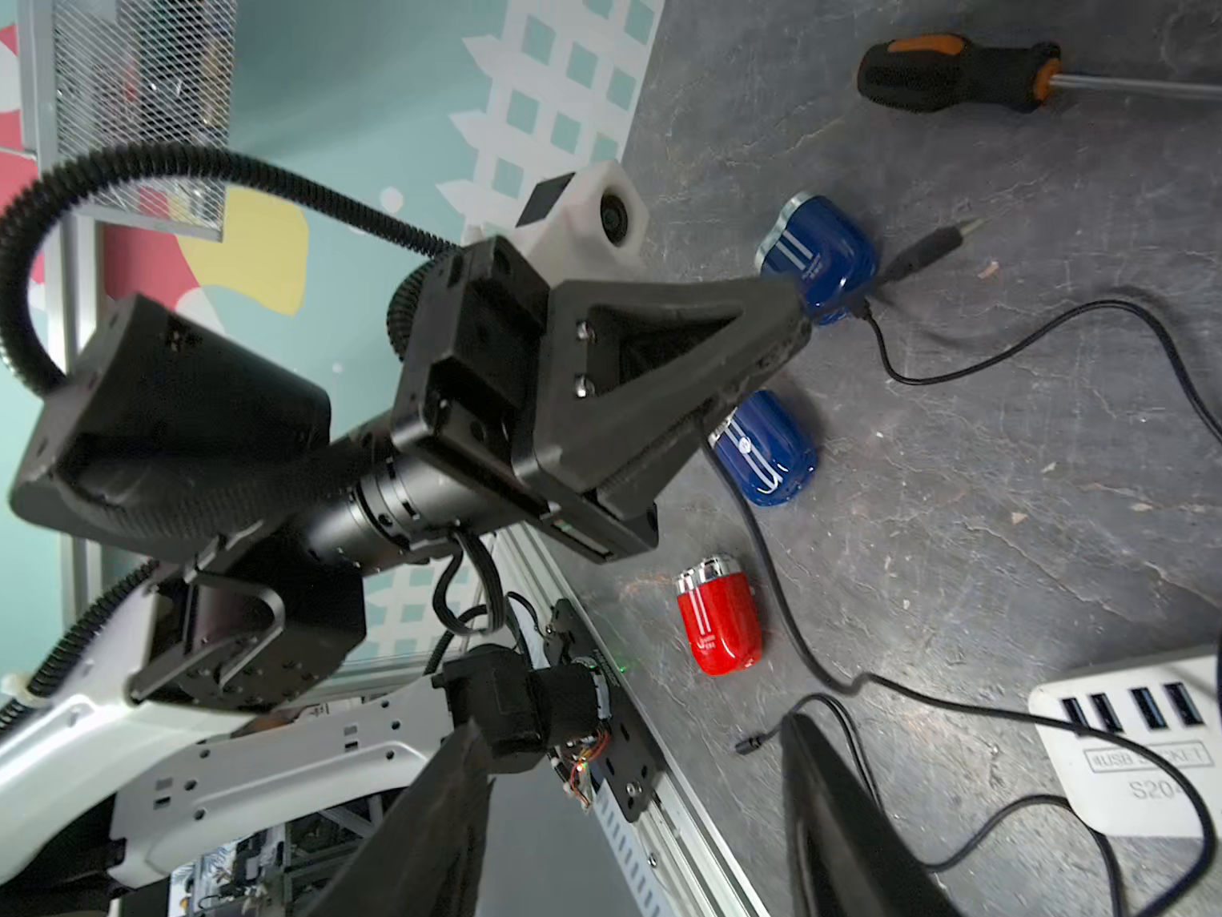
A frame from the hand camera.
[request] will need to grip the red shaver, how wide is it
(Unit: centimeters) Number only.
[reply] 5.0
